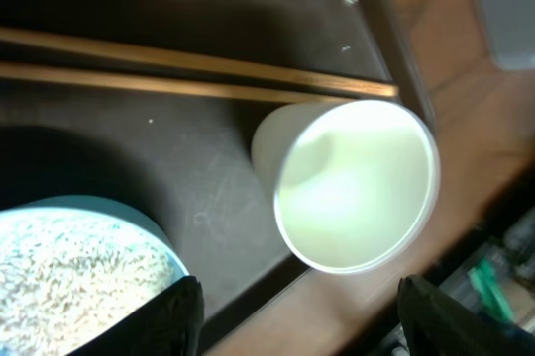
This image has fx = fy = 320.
Before grasping the black tray at [150, 148], what lateral and vertical alignment move is needed? (Unit: inches) Use signs: + is left and up.
=> +3.2, +0.3
